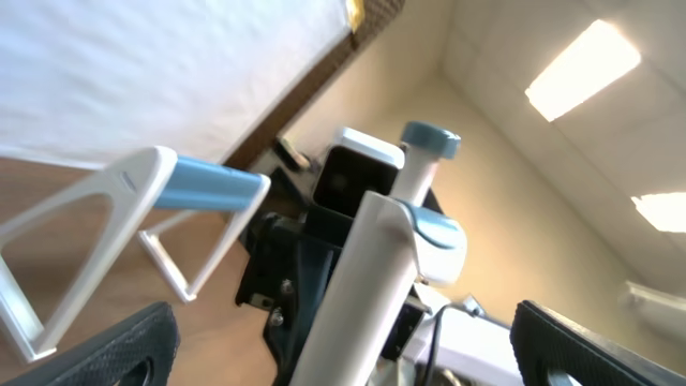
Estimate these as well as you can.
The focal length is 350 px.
lens-to-point (538,166) distance: 3.38 m
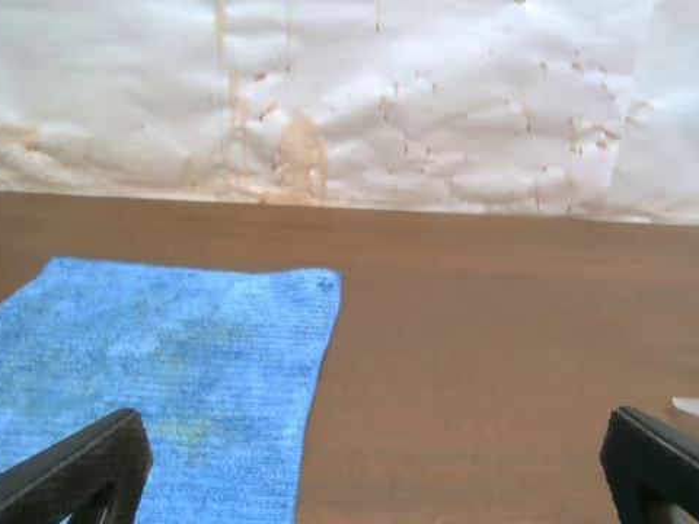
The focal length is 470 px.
lens-to-point (179,239) distance: 0.53 m
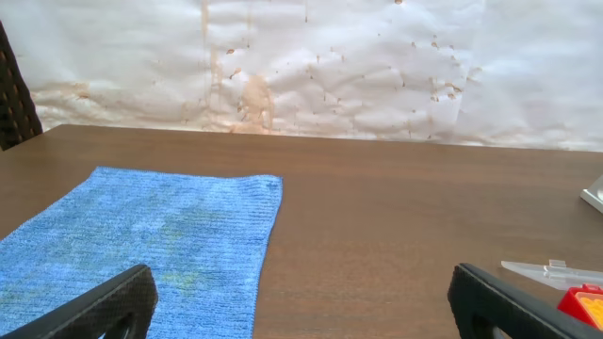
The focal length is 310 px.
lens-to-point (175,239) distance: 0.35 m
